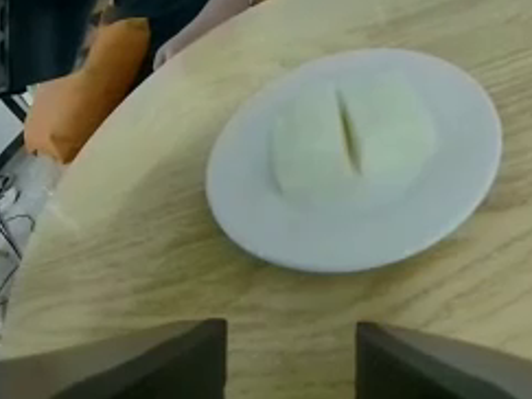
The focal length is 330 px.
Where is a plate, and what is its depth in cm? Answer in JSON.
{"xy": [379, 226], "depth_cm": 13.6}
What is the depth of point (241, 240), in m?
0.150
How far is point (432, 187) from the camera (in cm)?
14.1
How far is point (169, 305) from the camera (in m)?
0.144
